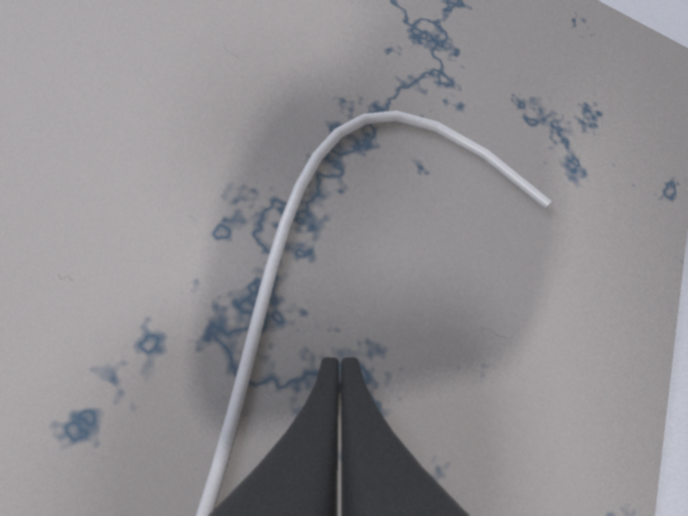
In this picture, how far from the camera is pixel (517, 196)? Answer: It's 0.152 m away.
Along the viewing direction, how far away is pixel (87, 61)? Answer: Its depth is about 0.135 m.
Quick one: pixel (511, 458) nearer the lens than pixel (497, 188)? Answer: Yes
